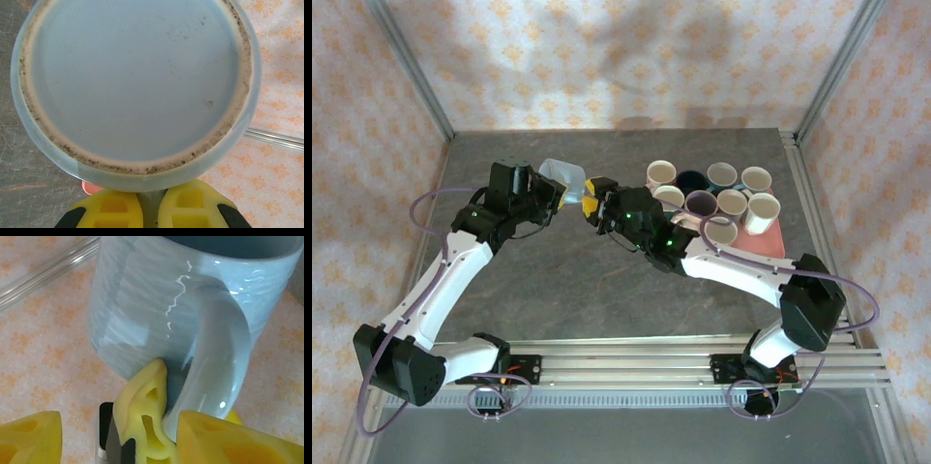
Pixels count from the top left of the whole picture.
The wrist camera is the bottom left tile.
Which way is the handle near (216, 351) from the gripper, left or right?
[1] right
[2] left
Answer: 1
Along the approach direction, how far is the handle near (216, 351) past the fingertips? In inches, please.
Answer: 0.7 inches
